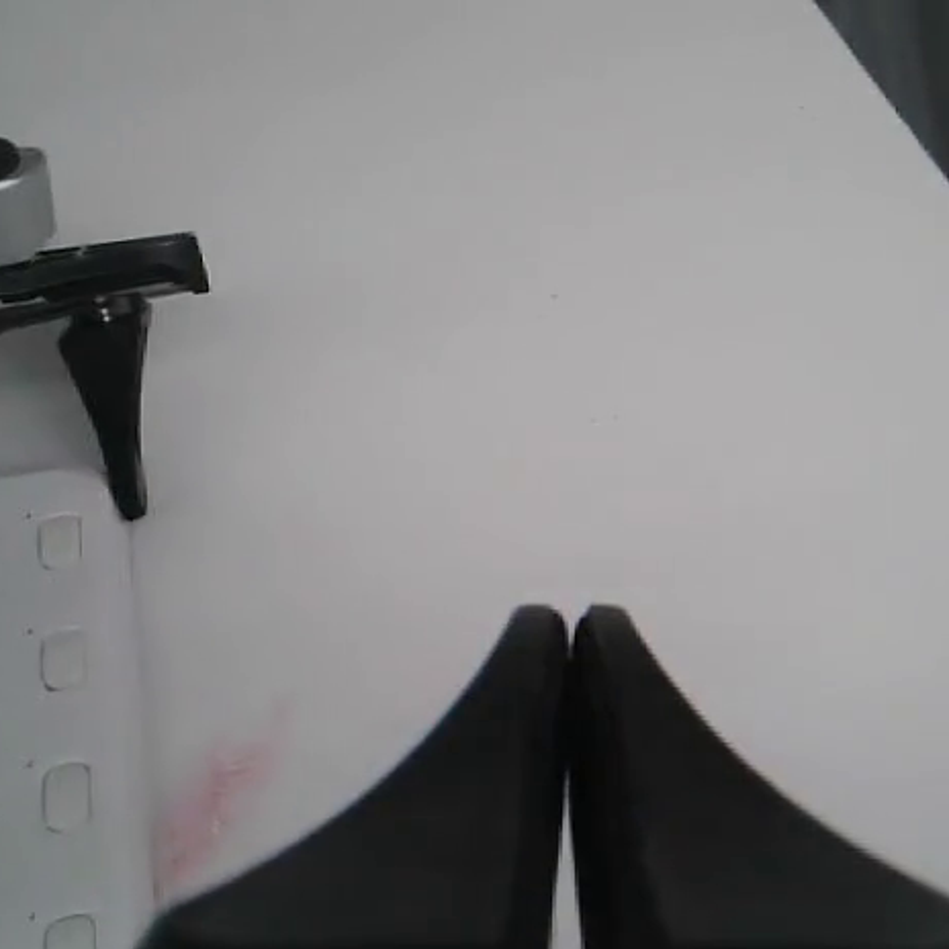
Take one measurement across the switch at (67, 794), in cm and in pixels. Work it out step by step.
Physical size ≈ 1.9 cm
Opposite edges: (67, 763), (67, 831)
Size in pixels = 831 - 763 = 68 px
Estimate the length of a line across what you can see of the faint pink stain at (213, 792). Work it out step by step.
Physical size ≈ 1.9 cm
Opposite edges: (194, 779), (243, 813)
Size in pixels = √((243 - 194)² + (813 - 779)²) = 60 px
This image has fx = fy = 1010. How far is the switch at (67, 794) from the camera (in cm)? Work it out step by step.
Depth = focal length × physical size / size in pixels = 1010 × 1.9 / 68 = 28.2 cm
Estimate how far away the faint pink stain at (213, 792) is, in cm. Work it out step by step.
Depth = focal length × physical size / size in pixels = 1010 × 1.9 / 60 = 32.0 cm
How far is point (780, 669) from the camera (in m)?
0.367
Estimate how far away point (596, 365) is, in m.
0.434
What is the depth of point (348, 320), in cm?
43.2
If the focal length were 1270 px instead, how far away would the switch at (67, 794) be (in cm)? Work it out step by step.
Depth = focal length × physical size / size in pixels = 1270 × 1.9 / 68 = 35.5 cm
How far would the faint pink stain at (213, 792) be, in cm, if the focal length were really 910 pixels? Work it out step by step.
Depth = focal length × physical size / size in pixels = 910 × 1.9 / 60 = 28.8 cm
